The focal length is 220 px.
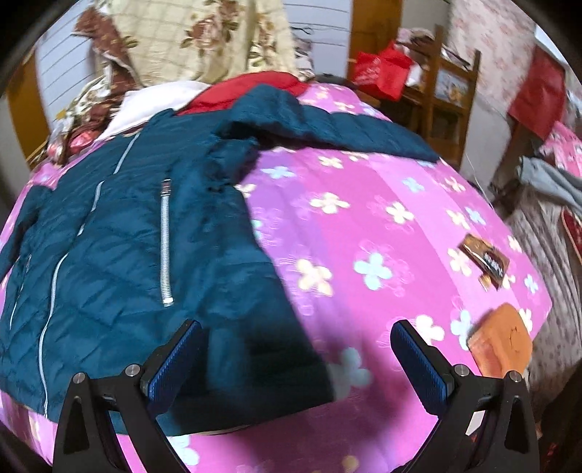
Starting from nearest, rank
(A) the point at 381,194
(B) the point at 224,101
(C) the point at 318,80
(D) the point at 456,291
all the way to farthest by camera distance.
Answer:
1. (D) the point at 456,291
2. (A) the point at 381,194
3. (B) the point at 224,101
4. (C) the point at 318,80

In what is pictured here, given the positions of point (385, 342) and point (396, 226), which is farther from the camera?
point (396, 226)

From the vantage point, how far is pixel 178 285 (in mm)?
179

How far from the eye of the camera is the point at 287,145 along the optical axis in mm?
379

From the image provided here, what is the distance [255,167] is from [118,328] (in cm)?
29.8

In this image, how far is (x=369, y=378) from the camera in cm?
16.6

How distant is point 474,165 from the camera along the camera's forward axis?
899mm

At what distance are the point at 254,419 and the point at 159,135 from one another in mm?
551

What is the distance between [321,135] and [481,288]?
1.172 feet

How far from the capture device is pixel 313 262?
9.25 inches

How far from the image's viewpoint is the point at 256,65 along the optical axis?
26.82 inches

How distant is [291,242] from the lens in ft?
0.819

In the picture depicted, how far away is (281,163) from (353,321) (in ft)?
0.900

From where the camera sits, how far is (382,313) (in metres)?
0.202

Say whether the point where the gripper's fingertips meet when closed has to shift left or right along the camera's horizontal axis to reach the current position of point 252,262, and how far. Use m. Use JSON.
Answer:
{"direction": "left", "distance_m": 0.033}

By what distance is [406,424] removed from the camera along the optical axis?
0.451ft

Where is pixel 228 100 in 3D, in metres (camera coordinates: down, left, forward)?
(-0.437, 0.179, 0.496)

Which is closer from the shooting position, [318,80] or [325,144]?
[325,144]

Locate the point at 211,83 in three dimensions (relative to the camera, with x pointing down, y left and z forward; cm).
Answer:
(-78.9, 37.3, 74.4)

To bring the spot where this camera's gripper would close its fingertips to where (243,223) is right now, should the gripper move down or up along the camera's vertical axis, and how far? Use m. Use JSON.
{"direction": "up", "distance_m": 0.070}

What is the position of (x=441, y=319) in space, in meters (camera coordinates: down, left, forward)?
(0.066, -0.158, 0.197)

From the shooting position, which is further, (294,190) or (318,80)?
(318,80)

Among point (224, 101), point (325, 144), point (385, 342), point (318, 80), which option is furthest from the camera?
point (318, 80)

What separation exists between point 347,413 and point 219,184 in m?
0.279

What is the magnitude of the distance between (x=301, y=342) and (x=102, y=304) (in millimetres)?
204

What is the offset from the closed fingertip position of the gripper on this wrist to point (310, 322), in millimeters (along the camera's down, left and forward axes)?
(22, -15, 67)

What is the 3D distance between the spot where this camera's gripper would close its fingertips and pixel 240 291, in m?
0.049
